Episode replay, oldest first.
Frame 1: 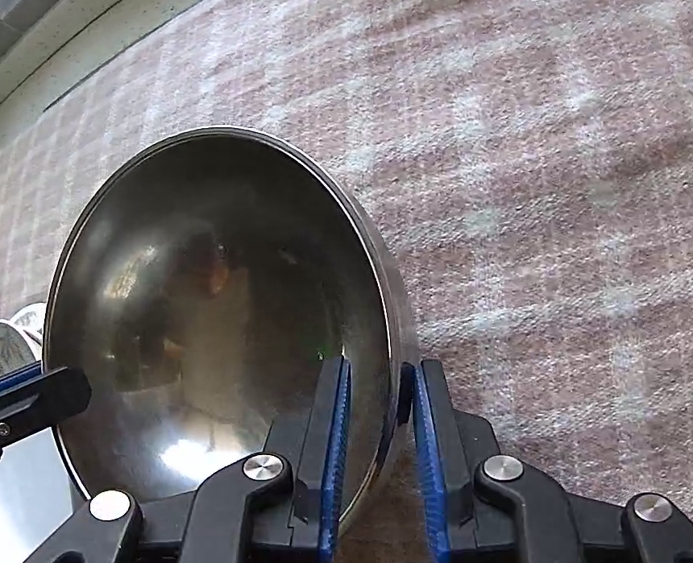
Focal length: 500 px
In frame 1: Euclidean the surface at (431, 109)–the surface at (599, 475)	16.4 centimetres.
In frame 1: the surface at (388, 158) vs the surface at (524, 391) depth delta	4.0 centimetres.
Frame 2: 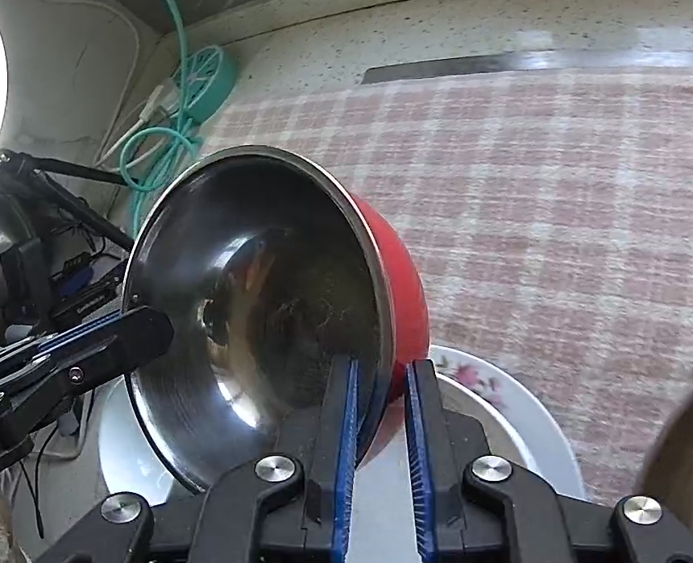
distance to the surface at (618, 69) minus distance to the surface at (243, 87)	-28.2 centimetres.
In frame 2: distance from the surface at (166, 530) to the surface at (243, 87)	57.4 centimetres.
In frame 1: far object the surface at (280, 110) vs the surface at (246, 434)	The surface at (280, 110).
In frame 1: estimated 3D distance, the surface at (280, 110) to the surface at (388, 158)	7.2 centimetres.
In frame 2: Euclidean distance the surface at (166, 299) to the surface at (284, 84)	41.1 centimetres.
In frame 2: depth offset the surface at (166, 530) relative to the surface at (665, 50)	-21.9 centimetres.
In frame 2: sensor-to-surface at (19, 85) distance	51.1 centimetres.
